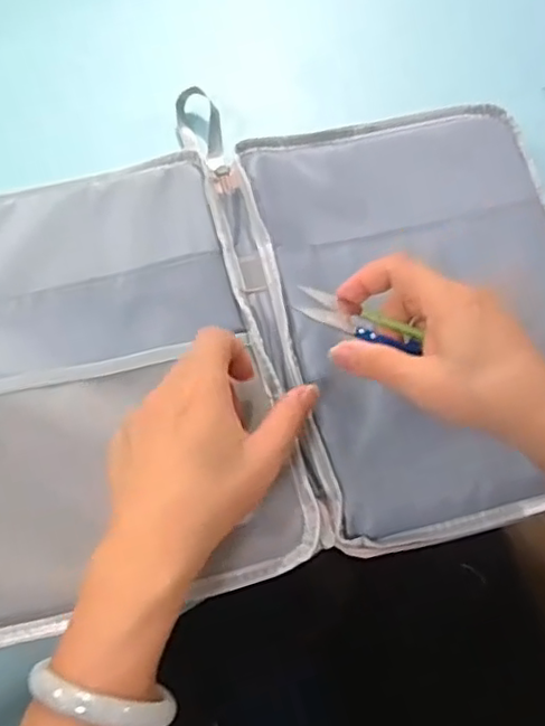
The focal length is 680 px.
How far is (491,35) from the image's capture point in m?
0.59

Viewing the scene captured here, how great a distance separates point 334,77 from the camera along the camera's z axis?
663mm

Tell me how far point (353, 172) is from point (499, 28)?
236 mm

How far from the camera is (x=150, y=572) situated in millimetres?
303

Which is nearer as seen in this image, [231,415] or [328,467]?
[231,415]

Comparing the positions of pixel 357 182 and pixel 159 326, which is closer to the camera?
pixel 159 326

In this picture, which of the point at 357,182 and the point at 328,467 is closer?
the point at 328,467

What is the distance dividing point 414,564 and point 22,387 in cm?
40.3

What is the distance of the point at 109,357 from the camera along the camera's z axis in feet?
1.37

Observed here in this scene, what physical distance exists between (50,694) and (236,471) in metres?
0.13

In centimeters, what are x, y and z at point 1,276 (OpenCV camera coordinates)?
(-17.3, -5.5, 43.6)

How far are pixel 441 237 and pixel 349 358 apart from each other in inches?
5.40

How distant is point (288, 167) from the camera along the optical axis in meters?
0.46

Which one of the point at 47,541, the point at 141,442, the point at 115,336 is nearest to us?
the point at 141,442

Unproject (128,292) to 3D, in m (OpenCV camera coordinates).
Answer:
(-0.092, -0.045, 0.434)

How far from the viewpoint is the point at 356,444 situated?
0.41 meters

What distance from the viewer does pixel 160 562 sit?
30.5cm

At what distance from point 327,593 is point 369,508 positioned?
0.28 meters

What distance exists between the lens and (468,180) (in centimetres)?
48.2

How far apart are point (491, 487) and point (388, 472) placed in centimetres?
6.0

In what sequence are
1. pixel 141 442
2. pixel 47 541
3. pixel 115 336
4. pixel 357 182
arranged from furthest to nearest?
1. pixel 357 182
2. pixel 115 336
3. pixel 47 541
4. pixel 141 442

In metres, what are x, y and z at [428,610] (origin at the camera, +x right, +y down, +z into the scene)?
(0.143, 0.227, 0.619)

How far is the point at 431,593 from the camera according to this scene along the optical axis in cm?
62.3
